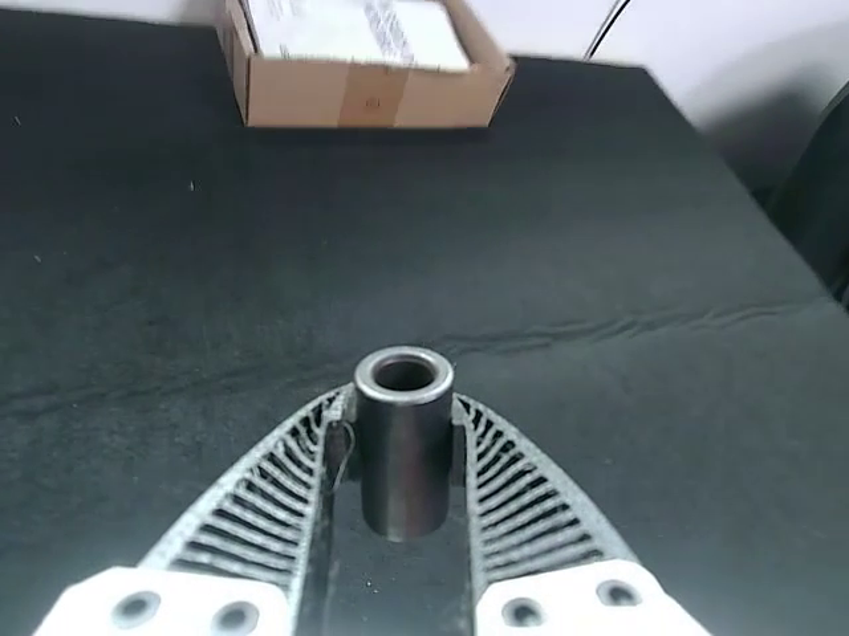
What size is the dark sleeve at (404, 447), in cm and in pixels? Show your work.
True size ≈ 4.3 cm
Edge pixels: (404, 346), (404, 539)
Size in the image = 539 − 346 = 193 px
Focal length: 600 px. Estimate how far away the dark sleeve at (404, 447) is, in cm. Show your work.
Distance = focal length × true size ÷ size in the image = 600 × 4.3 ÷ 193 = 13.4 cm
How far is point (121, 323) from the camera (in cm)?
28.5
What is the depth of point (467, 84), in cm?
42.8
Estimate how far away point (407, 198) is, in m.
0.397
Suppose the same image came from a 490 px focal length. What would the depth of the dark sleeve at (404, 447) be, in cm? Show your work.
Distance = focal length × true size ÷ size in the image = 490 × 4.3 ÷ 193 = 10.9 cm
